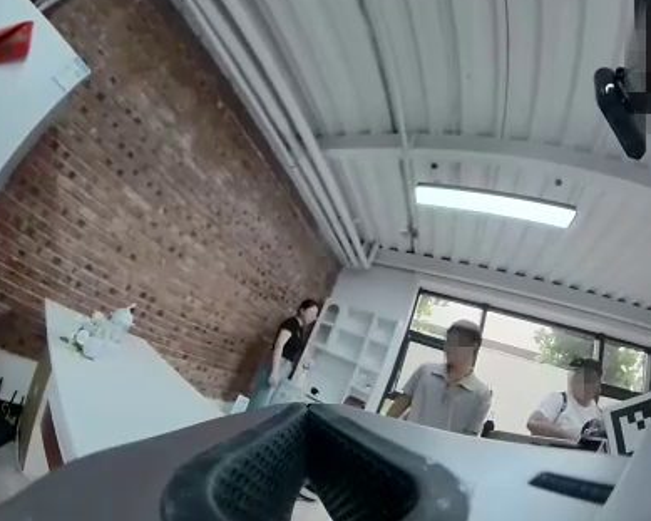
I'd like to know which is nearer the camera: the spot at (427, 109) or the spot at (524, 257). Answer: Between the spot at (427, 109) and the spot at (524, 257), the one that comes first in depth is the spot at (427, 109).
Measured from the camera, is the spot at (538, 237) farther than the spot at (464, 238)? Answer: no
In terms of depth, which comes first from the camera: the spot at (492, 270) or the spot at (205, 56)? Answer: The spot at (492, 270) and the spot at (205, 56) differ in depth, and the closer of them is the spot at (205, 56).
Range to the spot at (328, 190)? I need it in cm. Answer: The estimated depth of the spot at (328, 190) from the camera is 235 centimetres.
